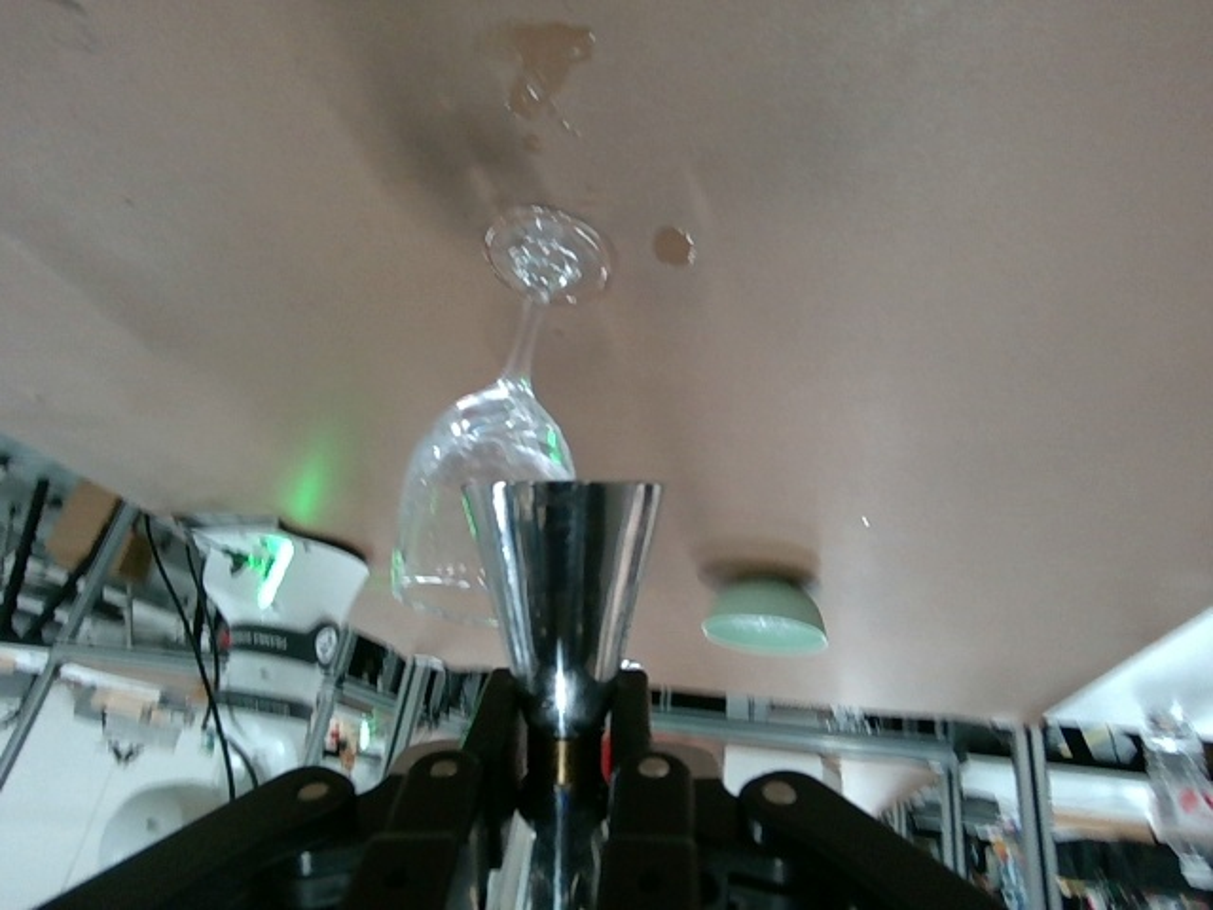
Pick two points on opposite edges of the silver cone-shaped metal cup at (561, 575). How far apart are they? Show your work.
Actual span ≈ 4.8 cm
Opposite edges: (561, 482), (561, 738)
Apparent span = 738 − 482 = 256 px
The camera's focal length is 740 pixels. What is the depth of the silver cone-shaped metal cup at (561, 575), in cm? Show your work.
Depth = focal length × actual span ÷ apparent span = 740 × 4.8 ÷ 256 = 13.9 cm
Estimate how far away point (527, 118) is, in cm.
32.1
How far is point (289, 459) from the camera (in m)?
0.699
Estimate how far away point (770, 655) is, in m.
1.117
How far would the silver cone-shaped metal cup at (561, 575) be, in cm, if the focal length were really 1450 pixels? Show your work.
Depth = focal length × actual span ÷ apparent span = 1450 × 4.8 ÷ 256 = 27.2 cm
